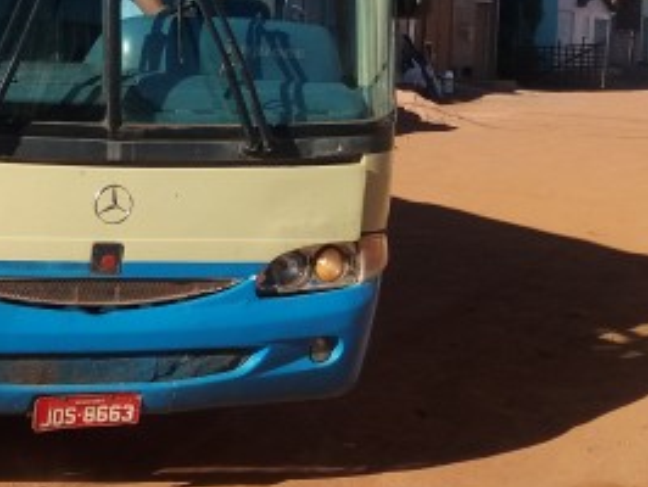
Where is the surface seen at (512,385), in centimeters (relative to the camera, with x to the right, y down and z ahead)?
(103, 78, 861)

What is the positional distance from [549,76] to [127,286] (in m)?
48.2

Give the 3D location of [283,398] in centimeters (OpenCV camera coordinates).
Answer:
(-16, 60, 603)

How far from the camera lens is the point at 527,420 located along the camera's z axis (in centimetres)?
790

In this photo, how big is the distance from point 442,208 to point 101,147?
1167 centimetres

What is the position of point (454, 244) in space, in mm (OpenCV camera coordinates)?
(1161, 2, 13847)

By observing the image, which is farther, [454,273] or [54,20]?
[454,273]

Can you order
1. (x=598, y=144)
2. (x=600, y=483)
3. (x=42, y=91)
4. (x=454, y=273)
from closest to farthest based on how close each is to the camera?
(x=42, y=91) < (x=600, y=483) < (x=454, y=273) < (x=598, y=144)

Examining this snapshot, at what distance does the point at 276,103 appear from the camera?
5624 mm

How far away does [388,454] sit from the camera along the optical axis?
7.08 metres

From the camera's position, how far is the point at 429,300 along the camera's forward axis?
10.9 metres

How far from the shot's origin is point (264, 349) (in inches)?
232

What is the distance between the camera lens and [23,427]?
22.9ft

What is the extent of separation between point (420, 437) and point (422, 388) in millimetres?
970

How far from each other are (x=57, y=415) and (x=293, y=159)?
4.20 feet

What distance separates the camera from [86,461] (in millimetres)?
6612

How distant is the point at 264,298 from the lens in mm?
5782

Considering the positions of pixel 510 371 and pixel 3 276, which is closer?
pixel 3 276

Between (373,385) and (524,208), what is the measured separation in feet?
29.8

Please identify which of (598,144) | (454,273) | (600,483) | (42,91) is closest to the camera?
(42,91)

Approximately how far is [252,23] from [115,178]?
837 millimetres

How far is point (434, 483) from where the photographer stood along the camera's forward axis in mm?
6695

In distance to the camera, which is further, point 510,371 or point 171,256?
point 510,371
